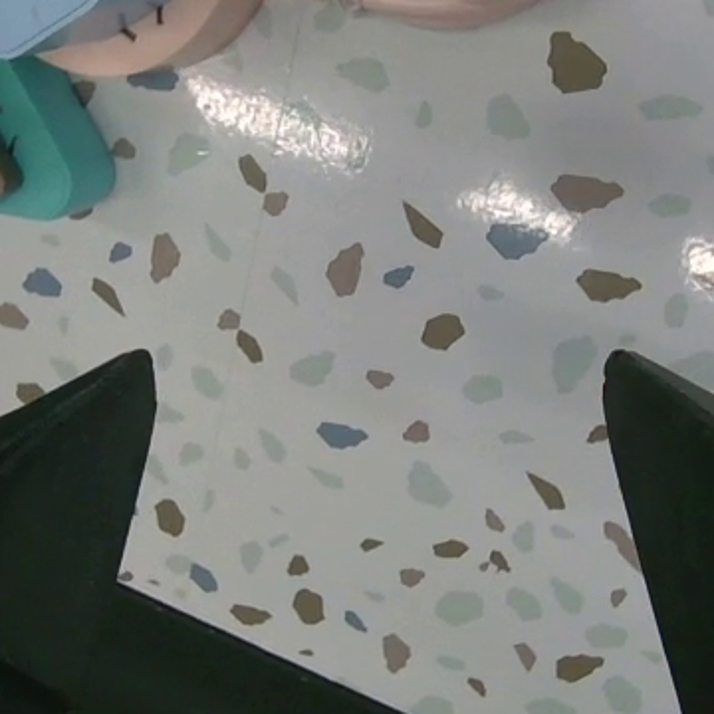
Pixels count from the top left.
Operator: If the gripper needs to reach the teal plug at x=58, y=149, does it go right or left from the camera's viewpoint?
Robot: left
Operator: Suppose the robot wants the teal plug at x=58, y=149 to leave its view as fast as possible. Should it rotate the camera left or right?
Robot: right
